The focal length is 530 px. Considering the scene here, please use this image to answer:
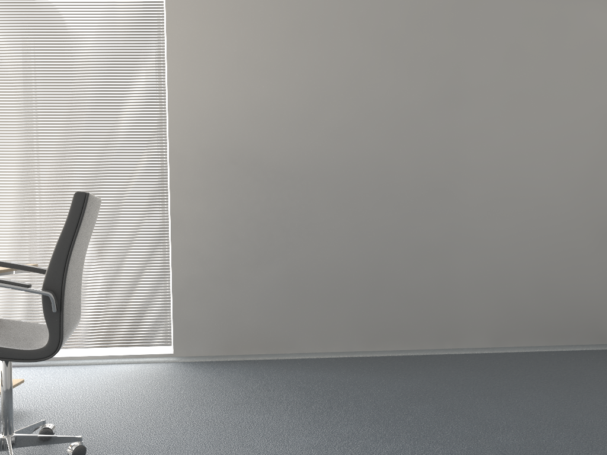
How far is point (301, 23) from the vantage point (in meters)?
3.55

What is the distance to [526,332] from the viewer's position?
3.63m

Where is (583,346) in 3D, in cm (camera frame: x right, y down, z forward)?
(193, 82, 362)

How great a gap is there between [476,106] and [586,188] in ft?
3.12

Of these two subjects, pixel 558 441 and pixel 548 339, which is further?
pixel 548 339

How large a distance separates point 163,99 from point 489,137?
2.24 meters

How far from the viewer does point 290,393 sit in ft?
9.29

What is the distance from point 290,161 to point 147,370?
64.5 inches

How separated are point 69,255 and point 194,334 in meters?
1.79

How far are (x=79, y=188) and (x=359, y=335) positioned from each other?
2.15 metres

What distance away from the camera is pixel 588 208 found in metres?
3.63

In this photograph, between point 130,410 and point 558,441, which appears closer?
point 558,441

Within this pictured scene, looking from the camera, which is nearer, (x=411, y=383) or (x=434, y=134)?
(x=411, y=383)

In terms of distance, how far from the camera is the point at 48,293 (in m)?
1.80

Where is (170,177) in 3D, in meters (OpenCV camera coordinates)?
(-0.89, -0.34, 3.52)

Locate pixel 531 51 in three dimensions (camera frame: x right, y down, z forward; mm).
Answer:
(1564, -1210, 3607)

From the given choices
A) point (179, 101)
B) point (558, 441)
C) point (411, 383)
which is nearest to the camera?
point (558, 441)

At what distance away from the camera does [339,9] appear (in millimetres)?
3555

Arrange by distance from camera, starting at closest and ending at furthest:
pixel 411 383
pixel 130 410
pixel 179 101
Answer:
pixel 130 410 < pixel 411 383 < pixel 179 101

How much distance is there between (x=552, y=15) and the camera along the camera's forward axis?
3612mm

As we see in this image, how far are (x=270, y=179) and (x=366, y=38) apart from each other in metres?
1.16

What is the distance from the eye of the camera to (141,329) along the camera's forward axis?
3.59m

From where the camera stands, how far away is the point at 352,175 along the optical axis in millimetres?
3569
